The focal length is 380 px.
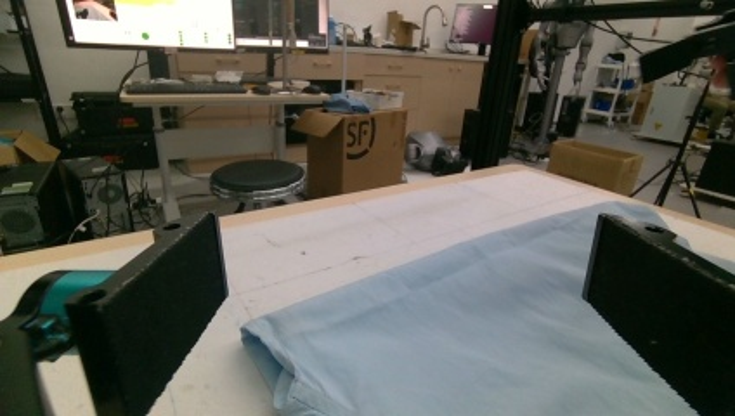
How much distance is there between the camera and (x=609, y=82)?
4.598 metres

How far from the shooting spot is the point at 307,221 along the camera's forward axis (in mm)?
466

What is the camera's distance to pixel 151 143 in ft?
8.150

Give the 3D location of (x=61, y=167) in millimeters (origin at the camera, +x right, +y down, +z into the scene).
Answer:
(-1231, -163, 1498)

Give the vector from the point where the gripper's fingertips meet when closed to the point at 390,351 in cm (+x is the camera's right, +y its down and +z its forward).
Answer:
(0.6, 9.2, 14.8)

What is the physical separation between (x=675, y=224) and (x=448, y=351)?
18.21 inches

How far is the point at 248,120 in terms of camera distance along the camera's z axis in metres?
2.425

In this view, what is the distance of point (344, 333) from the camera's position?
0.265 meters

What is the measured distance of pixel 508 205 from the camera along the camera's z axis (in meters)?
0.548

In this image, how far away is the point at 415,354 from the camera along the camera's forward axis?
26.2 centimetres

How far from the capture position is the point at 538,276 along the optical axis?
33.7 cm

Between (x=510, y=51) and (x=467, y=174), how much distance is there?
0.938 metres

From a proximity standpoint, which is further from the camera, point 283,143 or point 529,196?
point 283,143

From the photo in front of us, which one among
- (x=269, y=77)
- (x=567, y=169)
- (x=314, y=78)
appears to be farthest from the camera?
(x=314, y=78)

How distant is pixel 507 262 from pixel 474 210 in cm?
18.1

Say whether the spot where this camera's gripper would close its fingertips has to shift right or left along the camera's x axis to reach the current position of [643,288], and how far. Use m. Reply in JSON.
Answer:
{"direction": "right", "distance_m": 0.046}

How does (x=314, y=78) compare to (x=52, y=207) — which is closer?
(x=52, y=207)

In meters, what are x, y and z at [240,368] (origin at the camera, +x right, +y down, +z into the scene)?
(-0.085, 0.106, 0.248)

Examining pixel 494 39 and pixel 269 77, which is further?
pixel 269 77

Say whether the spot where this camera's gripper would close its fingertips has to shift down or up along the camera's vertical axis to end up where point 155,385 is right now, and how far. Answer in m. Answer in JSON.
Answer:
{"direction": "down", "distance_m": 0.024}

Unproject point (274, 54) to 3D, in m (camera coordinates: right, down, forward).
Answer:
(-0.498, -0.818, 2.001)

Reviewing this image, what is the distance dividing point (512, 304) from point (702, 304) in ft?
0.908

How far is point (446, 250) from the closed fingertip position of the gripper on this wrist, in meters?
0.236

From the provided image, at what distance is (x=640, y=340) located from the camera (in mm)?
77

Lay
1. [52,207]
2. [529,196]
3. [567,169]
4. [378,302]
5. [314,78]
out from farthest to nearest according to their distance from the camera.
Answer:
[314,78]
[567,169]
[52,207]
[529,196]
[378,302]

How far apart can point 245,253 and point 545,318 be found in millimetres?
286

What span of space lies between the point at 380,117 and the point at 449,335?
71.72 inches
